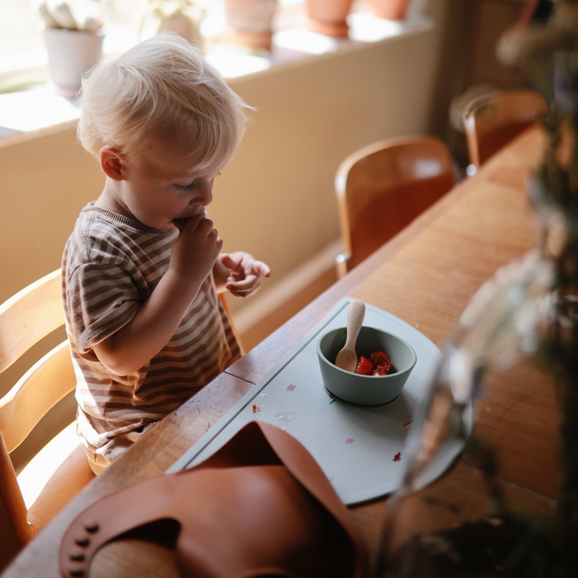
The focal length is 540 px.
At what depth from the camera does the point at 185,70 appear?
73cm

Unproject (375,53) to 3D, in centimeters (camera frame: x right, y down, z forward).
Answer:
(33, -90, 208)

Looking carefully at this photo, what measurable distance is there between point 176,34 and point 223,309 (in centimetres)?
48

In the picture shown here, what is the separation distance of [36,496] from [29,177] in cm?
56

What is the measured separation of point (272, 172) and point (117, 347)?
1157 millimetres

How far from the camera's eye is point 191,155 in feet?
2.38

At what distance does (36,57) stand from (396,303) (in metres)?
1.07

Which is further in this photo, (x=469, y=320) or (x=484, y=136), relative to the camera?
(x=484, y=136)

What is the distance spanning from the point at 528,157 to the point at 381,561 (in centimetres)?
139

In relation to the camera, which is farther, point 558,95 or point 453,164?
point 453,164

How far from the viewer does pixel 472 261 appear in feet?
3.32

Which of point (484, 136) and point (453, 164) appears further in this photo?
point (453, 164)

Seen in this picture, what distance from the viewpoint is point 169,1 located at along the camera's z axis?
1335 mm

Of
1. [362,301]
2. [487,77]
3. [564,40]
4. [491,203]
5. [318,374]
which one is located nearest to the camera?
[564,40]

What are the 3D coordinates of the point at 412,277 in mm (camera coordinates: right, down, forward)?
(214, -20, 942)

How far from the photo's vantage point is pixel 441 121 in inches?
118

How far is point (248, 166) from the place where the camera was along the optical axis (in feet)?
5.41

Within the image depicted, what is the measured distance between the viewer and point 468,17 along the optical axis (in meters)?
2.82

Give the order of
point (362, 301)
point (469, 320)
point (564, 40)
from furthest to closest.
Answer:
point (362, 301), point (469, 320), point (564, 40)

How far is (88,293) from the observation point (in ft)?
2.36

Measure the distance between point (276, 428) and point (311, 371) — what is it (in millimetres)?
149

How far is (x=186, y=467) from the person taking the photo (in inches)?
21.8

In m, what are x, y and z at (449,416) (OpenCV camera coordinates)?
(0.12, 0.09, 0.40)
